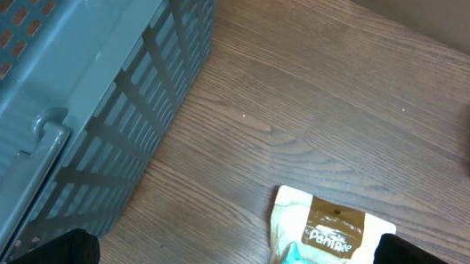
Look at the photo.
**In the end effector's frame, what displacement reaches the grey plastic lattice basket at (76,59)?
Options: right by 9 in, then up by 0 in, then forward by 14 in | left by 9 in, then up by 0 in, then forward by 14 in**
left by 9 in, then up by 0 in, then forward by 14 in

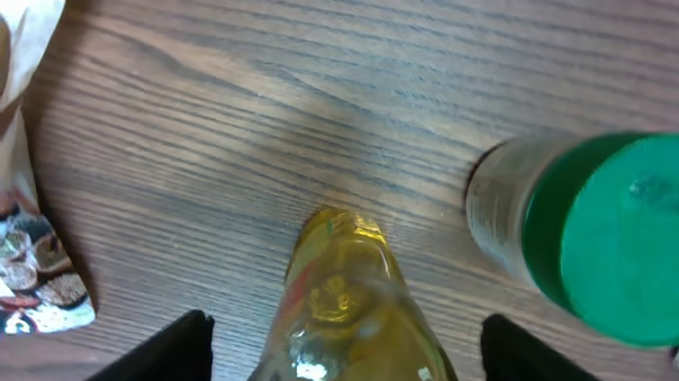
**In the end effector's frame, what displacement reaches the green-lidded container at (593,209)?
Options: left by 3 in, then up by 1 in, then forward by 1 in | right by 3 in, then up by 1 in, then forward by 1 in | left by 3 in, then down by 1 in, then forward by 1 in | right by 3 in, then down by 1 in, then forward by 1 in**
right by 3 in, then up by 1 in, then forward by 1 in

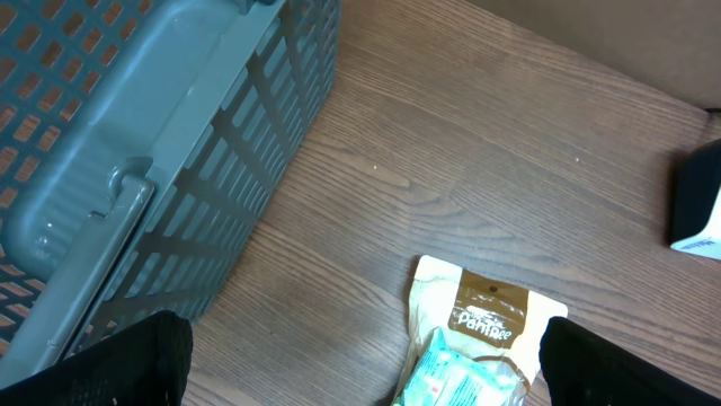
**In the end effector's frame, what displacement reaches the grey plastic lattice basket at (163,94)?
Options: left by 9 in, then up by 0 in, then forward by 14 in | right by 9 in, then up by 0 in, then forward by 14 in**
left by 9 in, then up by 0 in, then forward by 14 in

